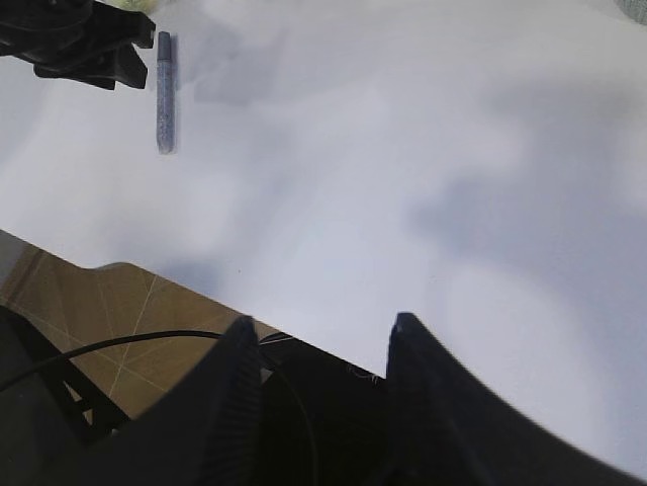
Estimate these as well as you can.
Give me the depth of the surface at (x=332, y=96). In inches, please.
It's roughly 18.0 in from the lens.

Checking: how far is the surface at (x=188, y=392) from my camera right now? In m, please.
About 0.083 m.

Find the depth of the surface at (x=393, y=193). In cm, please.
Maybe 42.2 cm.

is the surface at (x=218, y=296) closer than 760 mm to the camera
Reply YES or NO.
YES

